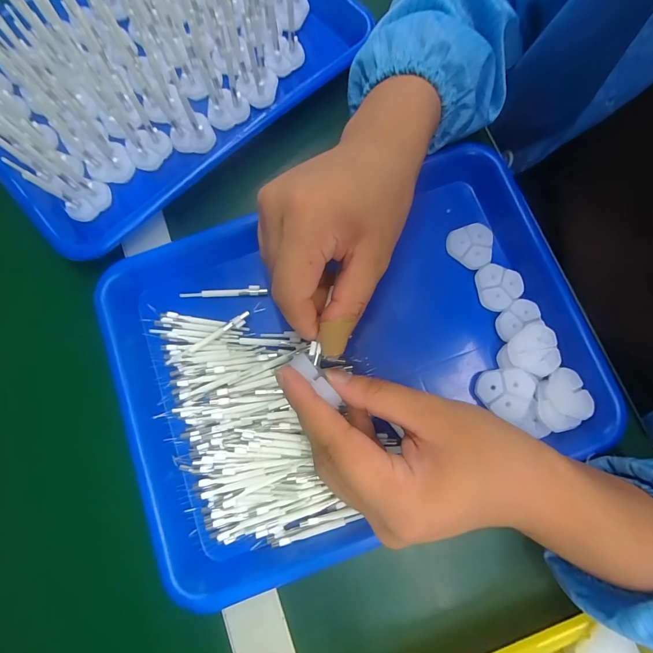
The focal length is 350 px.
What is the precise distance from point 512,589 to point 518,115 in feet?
1.25

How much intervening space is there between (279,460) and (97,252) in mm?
210

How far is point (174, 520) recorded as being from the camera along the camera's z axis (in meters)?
0.24

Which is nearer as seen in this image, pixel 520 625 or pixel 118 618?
pixel 520 625

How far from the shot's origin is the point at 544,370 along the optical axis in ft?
0.83

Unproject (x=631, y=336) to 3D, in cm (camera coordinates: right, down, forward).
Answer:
(24.9, 0.8, 28.5)

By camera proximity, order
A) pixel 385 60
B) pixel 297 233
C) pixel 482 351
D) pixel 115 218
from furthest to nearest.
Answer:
1. pixel 115 218
2. pixel 482 351
3. pixel 385 60
4. pixel 297 233

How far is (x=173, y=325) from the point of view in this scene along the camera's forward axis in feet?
0.90

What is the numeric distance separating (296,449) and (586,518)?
0.555 feet

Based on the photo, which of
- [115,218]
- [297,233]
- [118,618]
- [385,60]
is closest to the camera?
[297,233]

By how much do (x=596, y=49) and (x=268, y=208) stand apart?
0.816 feet

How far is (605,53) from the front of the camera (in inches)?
9.17

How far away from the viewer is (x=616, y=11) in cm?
21.3

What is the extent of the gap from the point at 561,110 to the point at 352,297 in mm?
248

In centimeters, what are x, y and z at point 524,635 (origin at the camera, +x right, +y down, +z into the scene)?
(13.1, 20.4, 23.1)

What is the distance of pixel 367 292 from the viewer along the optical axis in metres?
0.20

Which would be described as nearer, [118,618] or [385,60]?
[385,60]

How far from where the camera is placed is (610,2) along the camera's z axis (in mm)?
211

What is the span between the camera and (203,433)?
255 mm

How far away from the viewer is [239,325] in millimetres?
272

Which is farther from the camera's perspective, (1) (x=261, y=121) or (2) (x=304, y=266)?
(1) (x=261, y=121)

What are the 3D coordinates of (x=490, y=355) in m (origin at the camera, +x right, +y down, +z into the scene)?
(0.130, 0.023, 0.276)

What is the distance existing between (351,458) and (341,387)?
1.66 inches
